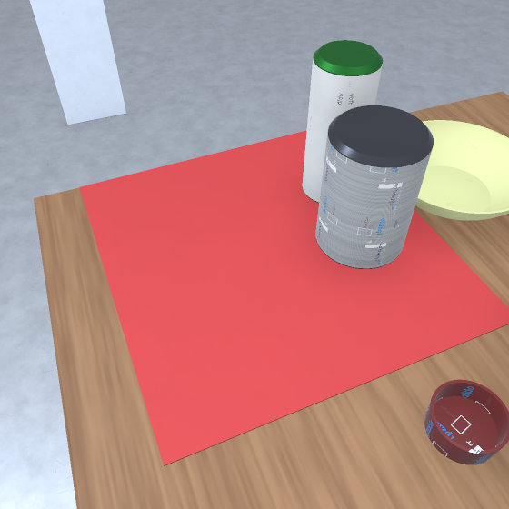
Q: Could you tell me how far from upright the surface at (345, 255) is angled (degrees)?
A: 0
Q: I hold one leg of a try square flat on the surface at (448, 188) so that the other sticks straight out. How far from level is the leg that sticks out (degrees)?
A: 90
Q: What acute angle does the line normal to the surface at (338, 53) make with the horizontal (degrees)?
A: 90
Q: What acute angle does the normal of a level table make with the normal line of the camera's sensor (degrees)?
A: 43
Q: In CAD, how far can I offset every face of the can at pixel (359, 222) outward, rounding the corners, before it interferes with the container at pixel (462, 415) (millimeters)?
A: 113
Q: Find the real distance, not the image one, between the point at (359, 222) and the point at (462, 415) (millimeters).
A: 147
